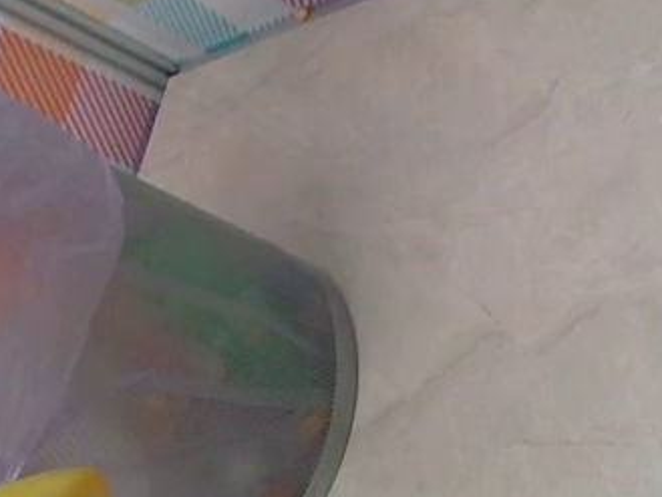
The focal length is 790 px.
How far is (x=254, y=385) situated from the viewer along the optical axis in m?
0.438

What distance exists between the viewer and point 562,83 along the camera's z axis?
43.9 centimetres

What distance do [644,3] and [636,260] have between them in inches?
5.87

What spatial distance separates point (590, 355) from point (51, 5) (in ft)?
2.273

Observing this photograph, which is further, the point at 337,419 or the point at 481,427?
the point at 337,419

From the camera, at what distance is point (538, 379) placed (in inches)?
15.33

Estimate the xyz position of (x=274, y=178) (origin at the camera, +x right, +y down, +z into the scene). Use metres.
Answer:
(-0.044, -0.057, 0.644)

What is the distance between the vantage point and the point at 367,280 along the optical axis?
51.5 centimetres

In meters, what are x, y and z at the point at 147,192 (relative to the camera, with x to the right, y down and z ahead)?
(-0.097, -0.031, 0.431)

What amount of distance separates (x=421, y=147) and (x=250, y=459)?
222 millimetres

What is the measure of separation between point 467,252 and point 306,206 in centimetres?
17.5

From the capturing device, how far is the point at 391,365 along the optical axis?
47.3cm

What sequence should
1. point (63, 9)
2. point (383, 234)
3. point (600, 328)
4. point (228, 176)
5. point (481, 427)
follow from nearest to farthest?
point (600, 328), point (481, 427), point (383, 234), point (228, 176), point (63, 9)

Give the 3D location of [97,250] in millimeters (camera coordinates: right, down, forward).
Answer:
(-100, 0, 351)

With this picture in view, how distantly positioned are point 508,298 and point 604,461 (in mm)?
103

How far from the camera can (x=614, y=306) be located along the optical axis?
0.369m

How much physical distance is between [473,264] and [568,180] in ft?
0.239

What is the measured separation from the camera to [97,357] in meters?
0.364

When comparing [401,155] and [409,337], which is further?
[401,155]

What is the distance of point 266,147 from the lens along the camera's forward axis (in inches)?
26.49

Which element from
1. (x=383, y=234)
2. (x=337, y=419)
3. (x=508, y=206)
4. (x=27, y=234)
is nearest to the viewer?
(x=27, y=234)

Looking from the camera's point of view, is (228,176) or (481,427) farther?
(228,176)

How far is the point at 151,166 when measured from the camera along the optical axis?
83.9 centimetres
